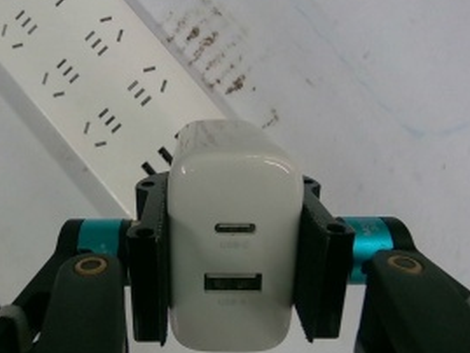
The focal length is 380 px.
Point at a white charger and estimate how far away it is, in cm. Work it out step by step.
Location: (235, 182)
Edges: (170, 235), (297, 235)
Apparent size = 297 − 170 = 127 px
Real size ≈ 3.0 cm
Depth = focal length × real size / apparent size = 380 × 3.0 / 127 = 9.0 cm
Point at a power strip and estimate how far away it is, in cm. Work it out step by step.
Location: (114, 93)
Edges: (33, 101), (133, 14)
Apparent size = √((133 − 33)² + (101 − 14)²) = 133 px
Real size ≈ 8.4 cm
Depth = focal length × real size / apparent size = 380 × 8.4 / 133 = 24.0 cm
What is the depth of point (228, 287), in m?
0.094
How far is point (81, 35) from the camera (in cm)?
23.6
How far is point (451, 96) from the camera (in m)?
0.237
